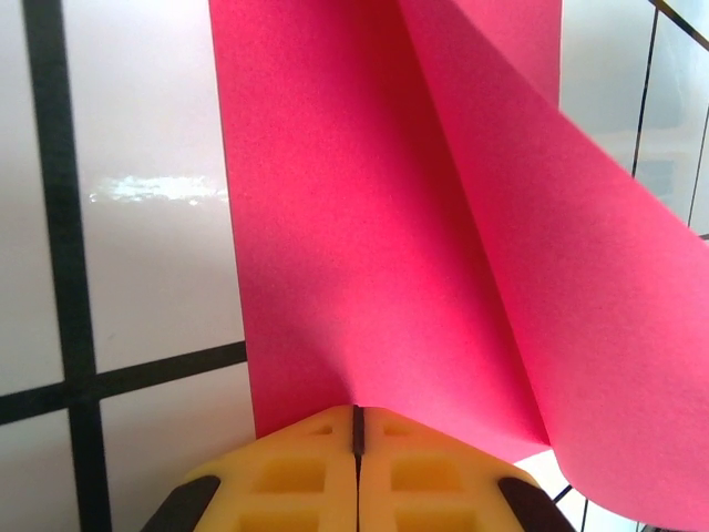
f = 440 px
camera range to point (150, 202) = 62 millimetres.
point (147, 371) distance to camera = 66 millimetres.
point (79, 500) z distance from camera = 63 millimetres.
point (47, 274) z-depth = 56 millimetres.
